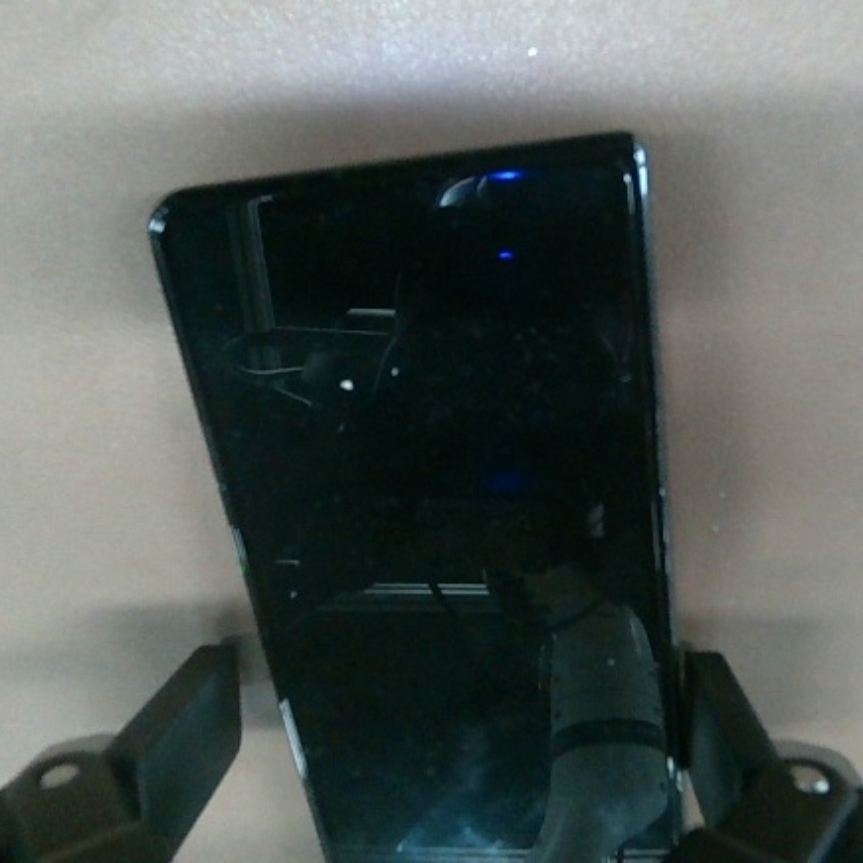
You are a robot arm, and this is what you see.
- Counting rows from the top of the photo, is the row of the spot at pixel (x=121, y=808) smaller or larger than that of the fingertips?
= larger
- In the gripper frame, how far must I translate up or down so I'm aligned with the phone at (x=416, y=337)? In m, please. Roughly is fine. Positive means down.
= -0.07
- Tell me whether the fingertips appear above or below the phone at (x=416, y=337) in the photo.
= below
